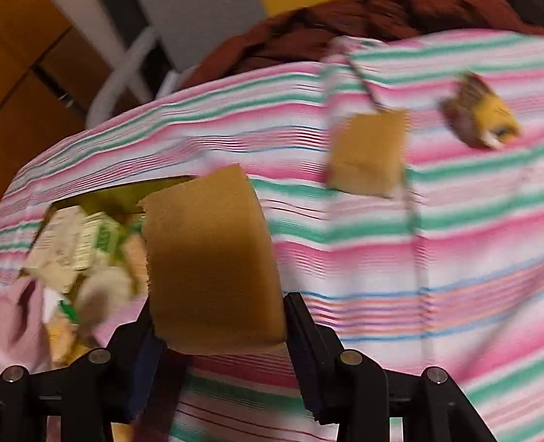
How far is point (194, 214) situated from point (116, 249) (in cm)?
24.7

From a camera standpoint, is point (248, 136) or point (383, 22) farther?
point (383, 22)

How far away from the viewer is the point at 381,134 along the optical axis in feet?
0.71

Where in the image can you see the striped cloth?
[470,268]

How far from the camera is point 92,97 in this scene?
42.24 inches

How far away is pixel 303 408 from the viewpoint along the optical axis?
175 millimetres

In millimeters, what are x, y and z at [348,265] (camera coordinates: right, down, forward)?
(57, 33, 216)

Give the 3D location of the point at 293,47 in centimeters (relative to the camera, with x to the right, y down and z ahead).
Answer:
(5.2, -33.1, 51.4)

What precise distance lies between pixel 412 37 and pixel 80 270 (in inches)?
26.36

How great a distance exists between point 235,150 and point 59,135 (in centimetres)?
100.7

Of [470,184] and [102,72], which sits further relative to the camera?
[102,72]

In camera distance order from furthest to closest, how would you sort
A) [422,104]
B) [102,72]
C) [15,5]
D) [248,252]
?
[102,72]
[15,5]
[422,104]
[248,252]

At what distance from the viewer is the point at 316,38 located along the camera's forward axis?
0.50m

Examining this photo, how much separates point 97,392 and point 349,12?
802 mm

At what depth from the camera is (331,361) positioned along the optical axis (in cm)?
8.0

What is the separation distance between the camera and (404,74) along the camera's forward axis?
0.29 m

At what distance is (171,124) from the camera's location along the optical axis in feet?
1.26

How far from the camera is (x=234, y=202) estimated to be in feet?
0.39

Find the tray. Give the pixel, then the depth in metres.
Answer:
[122,194], 0.294 metres

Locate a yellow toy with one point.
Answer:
(480, 116)

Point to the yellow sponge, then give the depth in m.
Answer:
(210, 264), 0.102 m
